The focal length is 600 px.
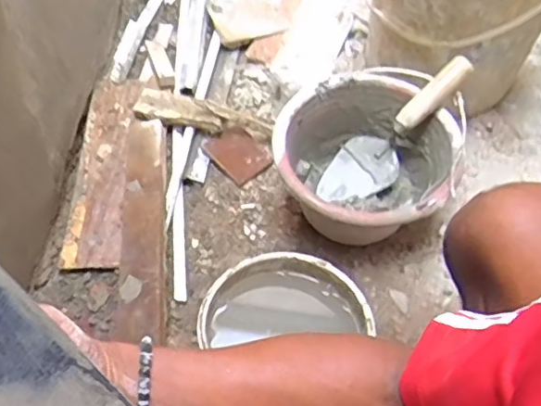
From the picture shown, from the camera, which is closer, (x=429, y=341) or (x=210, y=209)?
(x=429, y=341)

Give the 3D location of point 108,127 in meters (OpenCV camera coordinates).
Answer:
(-0.268, -0.125, 0.985)

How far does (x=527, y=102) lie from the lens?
1050 mm

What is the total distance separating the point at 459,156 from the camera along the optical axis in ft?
2.588

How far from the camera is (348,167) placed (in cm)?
86.0

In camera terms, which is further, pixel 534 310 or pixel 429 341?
pixel 429 341

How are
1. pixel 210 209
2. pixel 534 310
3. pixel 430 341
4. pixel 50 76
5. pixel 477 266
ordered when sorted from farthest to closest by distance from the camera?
pixel 210 209 > pixel 50 76 > pixel 477 266 > pixel 430 341 > pixel 534 310

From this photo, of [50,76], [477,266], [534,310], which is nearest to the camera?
[534,310]

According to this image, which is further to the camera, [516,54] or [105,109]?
[105,109]

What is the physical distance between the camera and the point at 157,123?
3.095 ft

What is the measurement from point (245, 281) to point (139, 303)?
0.536ft

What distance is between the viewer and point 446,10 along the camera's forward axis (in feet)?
2.698

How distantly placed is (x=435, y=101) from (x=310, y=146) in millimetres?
188

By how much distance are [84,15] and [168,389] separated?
727 millimetres

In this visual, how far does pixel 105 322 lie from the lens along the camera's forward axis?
0.801 metres

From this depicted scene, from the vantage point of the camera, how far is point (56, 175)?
88.1 cm

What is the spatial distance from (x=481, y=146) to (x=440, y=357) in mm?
676

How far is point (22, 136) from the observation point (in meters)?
0.754

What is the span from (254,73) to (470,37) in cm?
36.5

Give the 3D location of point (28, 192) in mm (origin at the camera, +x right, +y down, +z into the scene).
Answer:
(-326, -14, 792)

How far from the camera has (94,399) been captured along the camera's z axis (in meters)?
0.328

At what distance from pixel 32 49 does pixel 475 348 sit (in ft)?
2.156

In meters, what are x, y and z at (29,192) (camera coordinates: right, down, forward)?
(-0.324, -0.014, 0.793)
